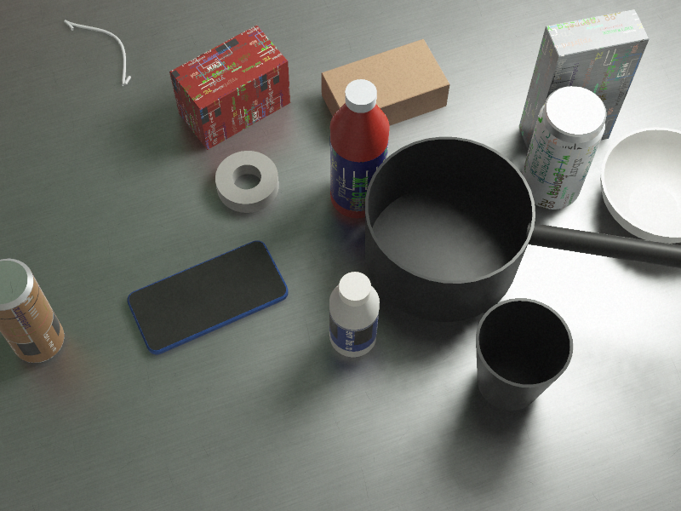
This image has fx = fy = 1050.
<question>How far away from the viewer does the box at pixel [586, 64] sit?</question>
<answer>41.8 inches</answer>
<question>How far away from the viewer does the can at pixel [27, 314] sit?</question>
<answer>38.6 inches</answer>
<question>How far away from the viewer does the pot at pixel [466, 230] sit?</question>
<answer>44.9 inches</answer>
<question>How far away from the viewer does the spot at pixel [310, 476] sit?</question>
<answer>40.0 inches</answer>
